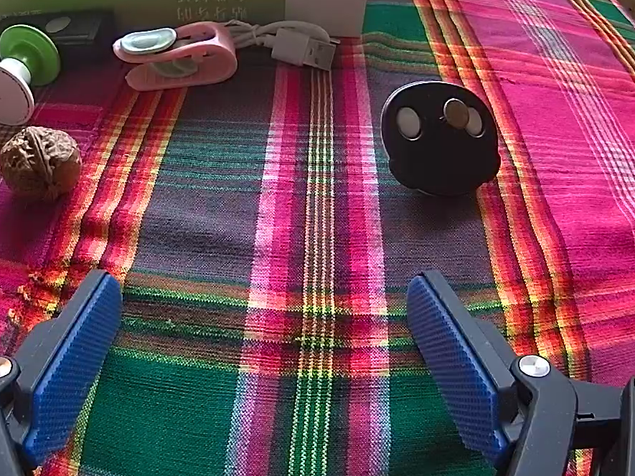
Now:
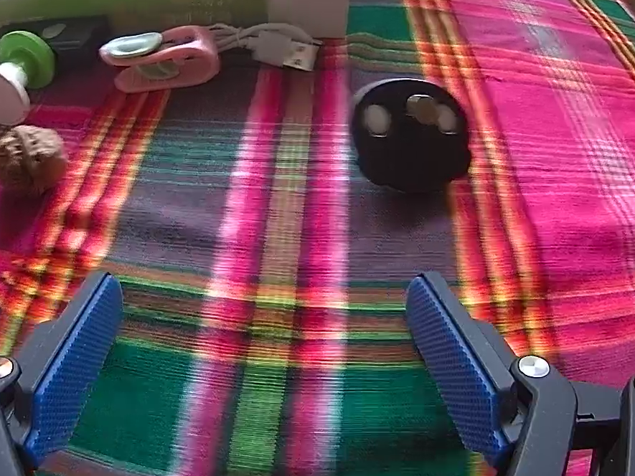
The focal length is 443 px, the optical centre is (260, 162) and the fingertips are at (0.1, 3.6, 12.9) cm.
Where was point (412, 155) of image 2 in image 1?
[444, 159]
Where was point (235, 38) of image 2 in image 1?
[252, 35]
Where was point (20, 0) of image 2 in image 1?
out of view
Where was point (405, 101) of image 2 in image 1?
[442, 106]
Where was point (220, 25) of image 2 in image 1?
[236, 22]
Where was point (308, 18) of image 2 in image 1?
[326, 17]
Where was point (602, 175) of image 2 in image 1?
[614, 176]
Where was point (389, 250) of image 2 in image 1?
[423, 254]
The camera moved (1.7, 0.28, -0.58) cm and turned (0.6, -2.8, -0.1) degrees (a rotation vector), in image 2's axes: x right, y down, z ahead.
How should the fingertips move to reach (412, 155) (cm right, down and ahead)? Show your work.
Same point in image 1: (444, 159)
Lens distortion: too large to triangulate
Estimated depth ≈ 13.9 cm
Right of the camera ≈ 5.0 cm
Down from the camera ≈ -0.2 cm
Offset = (right, down, depth) − fingertips = (5.0, -0.2, 13.9) − (0.1, 3.6, 12.9) = (4.9, -3.8, 1.0) cm
Would the fingertips close on that exact spot? no
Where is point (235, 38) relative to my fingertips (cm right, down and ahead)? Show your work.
Same point in image 1: (252, 35)
Lens distortion: small
Without the rotation = (252, 35) rotated by (-0.6, 2.8, 0.1) degrees = (274, 40)
Parallax in x = 274 − 235 = 39 px
Pixels from centre = 274 − 260 = 14 px
Depth = (focal length × move right − pixels from centre × move ahead) ÷ parallax = (443 × 1.7 − 14 × (-0.58)) ÷ 39 = (753.1 − (-8.12)) ÷ 39 = 761.22 ÷ 39 = 19.5 cm
Right of the camera = (x − centre x) × depth ÷ focal length = (235 − 260) × 19.5 ÷ 443 = -1.1 cm
Down from the camera = (y − centre y) × depth ÷ focal length = (38 − 162) × 19.5 ÷ 443 = -5.5 cm
Offset = (right, down, depth) − fingertips = (-1.1, -5.5, 19.5) − (0.1, 3.6, 12.9) = (-1.2, -9.1, 6.6) cm
Would the fingertips close on that exact spot? no
